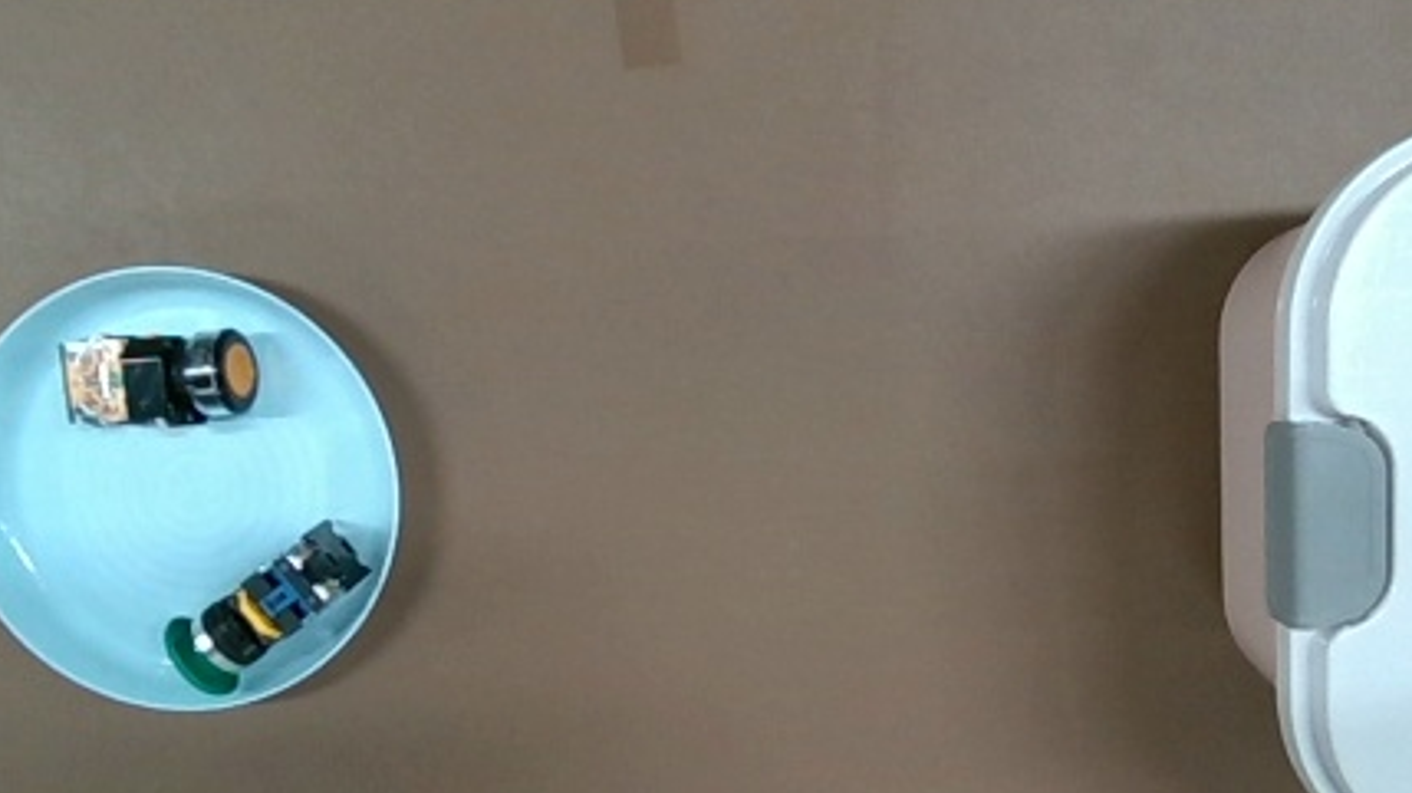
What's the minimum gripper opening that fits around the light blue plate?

around 18.4cm

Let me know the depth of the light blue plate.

around 54.0cm

